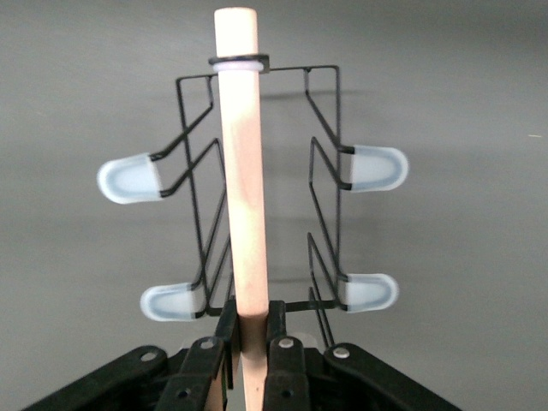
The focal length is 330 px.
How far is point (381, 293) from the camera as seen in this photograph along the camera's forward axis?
160mm

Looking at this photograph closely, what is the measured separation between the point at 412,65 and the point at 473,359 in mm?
433

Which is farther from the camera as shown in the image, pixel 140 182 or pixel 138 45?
pixel 138 45

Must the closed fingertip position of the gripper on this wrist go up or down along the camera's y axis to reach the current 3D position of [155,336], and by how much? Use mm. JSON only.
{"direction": "down", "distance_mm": 124}

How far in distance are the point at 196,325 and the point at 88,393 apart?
1.338 feet

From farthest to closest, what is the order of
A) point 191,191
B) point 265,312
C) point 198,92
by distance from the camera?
point 191,191 > point 198,92 > point 265,312

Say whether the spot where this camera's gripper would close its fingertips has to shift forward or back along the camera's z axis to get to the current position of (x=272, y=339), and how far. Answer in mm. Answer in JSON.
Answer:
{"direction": "back", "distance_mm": 41}

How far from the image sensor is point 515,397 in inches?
20.43

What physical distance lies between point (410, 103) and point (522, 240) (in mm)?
242

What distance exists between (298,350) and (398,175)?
8.2cm

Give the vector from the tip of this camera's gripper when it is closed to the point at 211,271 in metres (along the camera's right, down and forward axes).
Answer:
(-0.078, 0.023, 0.286)

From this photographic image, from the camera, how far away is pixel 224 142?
0.12 metres

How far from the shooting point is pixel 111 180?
0.452 ft

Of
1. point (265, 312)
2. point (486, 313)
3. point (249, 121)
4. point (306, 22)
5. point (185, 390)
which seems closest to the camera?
point (185, 390)

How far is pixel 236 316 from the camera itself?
0.15m

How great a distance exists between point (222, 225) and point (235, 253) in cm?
29.6

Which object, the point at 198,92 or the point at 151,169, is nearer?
the point at 151,169

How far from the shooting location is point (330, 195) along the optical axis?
41.5 centimetres

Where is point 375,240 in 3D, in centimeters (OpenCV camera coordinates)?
(12.9, 4.1, 43.4)

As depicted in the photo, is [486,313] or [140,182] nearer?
[140,182]

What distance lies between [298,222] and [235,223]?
0.30 m

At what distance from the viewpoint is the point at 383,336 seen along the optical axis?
0.48m

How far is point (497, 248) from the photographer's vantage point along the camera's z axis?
1.434 ft

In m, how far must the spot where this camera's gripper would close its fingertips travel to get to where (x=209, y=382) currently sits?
0.07

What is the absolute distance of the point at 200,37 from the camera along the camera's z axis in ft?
1.17

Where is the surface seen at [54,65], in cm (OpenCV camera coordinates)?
(-24.8, -16.0, 36.7)

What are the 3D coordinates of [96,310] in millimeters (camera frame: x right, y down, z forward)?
(-258, 145, 471)
